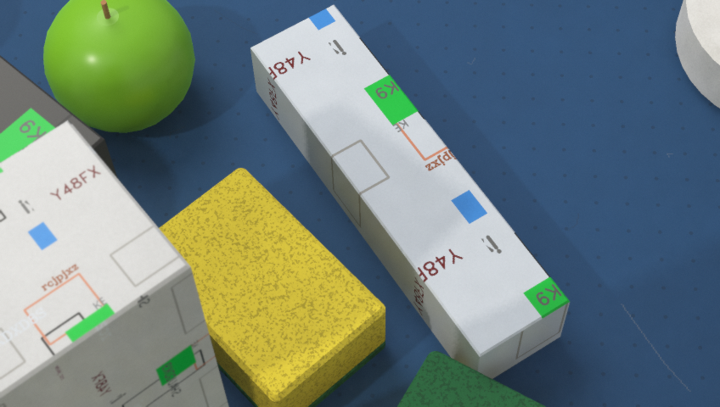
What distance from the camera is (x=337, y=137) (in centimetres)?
59.4

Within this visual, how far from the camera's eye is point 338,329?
0.548 metres

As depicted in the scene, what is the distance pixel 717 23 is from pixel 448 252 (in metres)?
0.171

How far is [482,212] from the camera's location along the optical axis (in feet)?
1.886

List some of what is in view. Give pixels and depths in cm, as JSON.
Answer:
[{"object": "box", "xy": [408, 195], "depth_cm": 57.9}]

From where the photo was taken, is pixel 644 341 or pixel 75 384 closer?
pixel 75 384

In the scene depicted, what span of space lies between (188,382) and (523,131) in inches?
12.64

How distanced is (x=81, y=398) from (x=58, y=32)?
12.46 inches

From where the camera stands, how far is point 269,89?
2.053 feet

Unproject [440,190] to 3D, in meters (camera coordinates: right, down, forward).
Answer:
(0.034, -0.006, 0.580)

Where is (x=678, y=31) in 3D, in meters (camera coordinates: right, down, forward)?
(0.151, -0.081, 0.649)

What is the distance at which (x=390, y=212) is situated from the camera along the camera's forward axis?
576 millimetres

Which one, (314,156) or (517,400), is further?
(314,156)

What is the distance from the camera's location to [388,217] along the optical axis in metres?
0.574

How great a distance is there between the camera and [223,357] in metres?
0.557

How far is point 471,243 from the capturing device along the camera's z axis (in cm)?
56.8

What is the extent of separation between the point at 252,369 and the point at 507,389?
0.334 feet

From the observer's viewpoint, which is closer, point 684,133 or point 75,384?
point 75,384
